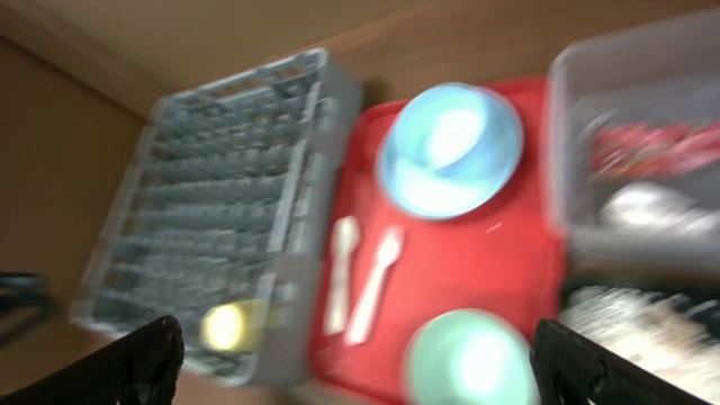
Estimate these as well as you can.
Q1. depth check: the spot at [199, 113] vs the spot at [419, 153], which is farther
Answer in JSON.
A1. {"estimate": "spot at [199, 113]"}

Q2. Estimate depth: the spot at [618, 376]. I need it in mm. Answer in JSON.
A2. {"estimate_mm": 65}

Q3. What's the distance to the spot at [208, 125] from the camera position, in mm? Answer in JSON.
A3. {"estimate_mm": 790}

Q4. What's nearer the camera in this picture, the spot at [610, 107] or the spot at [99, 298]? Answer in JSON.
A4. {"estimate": "spot at [610, 107]"}

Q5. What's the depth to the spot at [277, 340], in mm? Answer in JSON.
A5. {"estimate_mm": 452}

